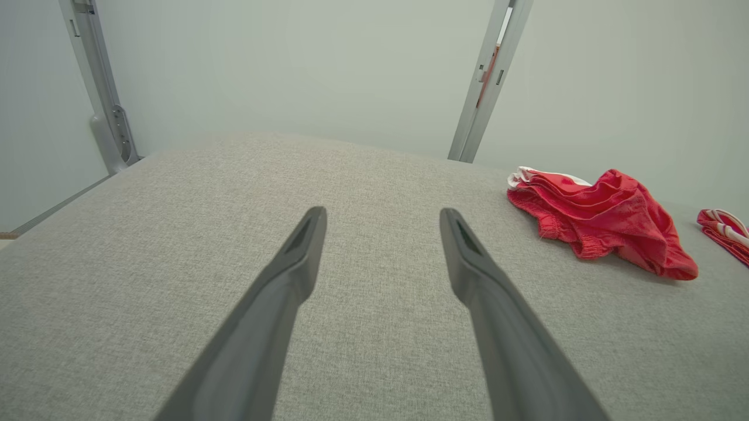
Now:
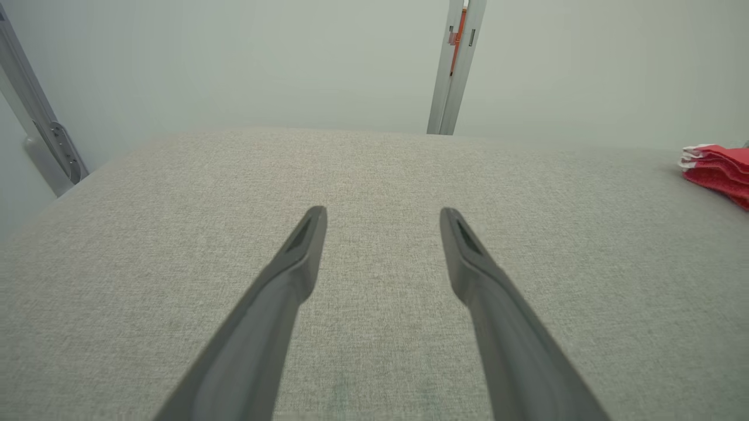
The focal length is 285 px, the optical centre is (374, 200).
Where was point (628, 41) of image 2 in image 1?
[652, 95]
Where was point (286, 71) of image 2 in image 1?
[327, 87]
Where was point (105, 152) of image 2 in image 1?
[155, 138]
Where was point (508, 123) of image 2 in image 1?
[527, 159]
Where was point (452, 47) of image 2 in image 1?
[480, 83]
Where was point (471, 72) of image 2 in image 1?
[496, 107]
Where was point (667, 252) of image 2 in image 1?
[648, 290]
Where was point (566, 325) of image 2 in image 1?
hidden
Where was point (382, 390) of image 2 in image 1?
[374, 352]
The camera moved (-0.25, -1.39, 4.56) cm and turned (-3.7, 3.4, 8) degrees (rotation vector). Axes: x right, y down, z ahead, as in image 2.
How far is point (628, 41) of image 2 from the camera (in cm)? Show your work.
Match in image 1: (652, 95)
Lens distortion: too large to triangulate
Depth ~ 64.5 cm
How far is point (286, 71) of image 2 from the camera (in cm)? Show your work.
Match in image 1: (327, 87)
Lens distortion: small
Without the rotation = (327, 87) rotated by (3.7, -3.4, -8) degrees = (291, 73)
Shift in x = 291 - 286 = 5 px, too small to triangulate
Depth ~ 67.1 cm
